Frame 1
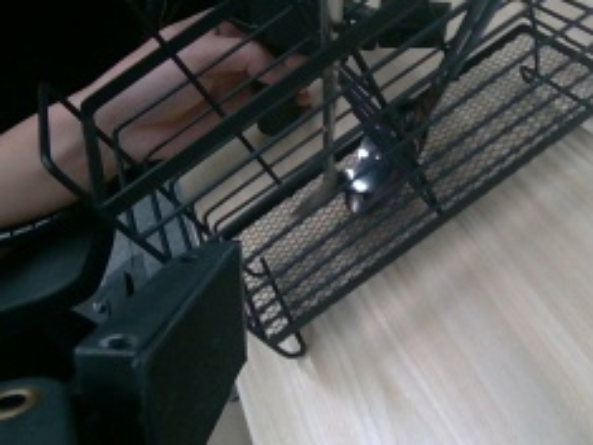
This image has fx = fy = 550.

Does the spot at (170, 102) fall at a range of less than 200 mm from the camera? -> no
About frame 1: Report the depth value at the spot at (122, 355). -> ~67 mm
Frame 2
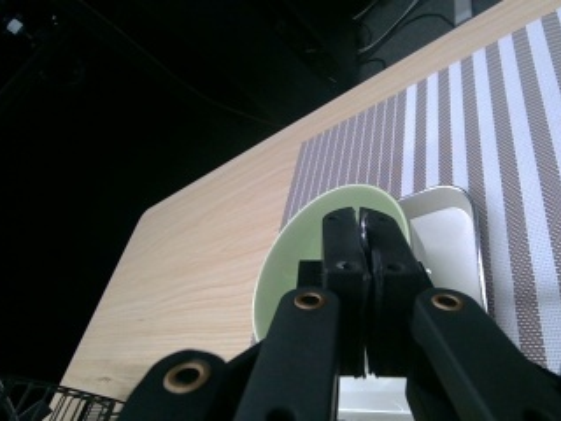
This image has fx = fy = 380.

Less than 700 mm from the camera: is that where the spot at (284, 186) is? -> yes
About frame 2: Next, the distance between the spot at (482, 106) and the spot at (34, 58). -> ~1447 mm
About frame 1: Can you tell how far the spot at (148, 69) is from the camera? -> ~239 mm
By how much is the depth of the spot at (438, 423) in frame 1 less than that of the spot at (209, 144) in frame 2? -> 1491 mm
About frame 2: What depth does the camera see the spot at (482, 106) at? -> ~287 mm
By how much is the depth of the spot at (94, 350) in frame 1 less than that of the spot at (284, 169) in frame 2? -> 410 mm
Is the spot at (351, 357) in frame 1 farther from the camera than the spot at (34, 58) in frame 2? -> no
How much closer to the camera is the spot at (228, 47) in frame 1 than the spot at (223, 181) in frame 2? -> 299 mm
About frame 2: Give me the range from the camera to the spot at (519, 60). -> ~282 mm
